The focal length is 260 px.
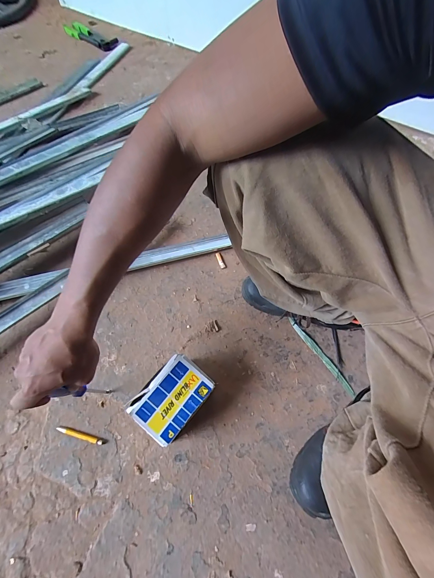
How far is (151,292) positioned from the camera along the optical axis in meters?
0.618

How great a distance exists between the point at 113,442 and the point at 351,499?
0.403 meters

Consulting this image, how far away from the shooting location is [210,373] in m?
0.538

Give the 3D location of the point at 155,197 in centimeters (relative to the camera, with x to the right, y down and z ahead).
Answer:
(-5.8, -8.6, 24.8)

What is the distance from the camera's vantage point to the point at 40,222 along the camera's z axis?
2.115ft

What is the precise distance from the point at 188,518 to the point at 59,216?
694 millimetres

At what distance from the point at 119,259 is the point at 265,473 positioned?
440 millimetres

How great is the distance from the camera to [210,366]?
0.544 meters

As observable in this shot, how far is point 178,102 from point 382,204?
0.211 metres

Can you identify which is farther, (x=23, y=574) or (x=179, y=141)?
(x=23, y=574)

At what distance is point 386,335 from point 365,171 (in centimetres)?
19.4

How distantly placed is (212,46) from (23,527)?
0.684 metres

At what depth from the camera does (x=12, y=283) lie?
581 millimetres

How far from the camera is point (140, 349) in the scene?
1.821 ft

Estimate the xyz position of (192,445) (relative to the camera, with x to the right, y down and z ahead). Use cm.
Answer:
(-4.4, 28.4, 47.7)

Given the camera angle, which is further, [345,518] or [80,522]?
[80,522]

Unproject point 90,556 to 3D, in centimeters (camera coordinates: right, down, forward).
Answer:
(-19.7, 41.7, 41.0)

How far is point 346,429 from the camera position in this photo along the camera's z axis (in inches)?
13.19

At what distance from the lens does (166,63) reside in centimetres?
101.9

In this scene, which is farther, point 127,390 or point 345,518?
point 127,390

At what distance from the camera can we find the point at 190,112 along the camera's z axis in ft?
0.677

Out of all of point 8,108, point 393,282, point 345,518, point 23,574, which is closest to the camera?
point 345,518

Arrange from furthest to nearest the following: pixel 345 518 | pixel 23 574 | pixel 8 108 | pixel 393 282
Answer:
pixel 8 108 → pixel 23 574 → pixel 393 282 → pixel 345 518
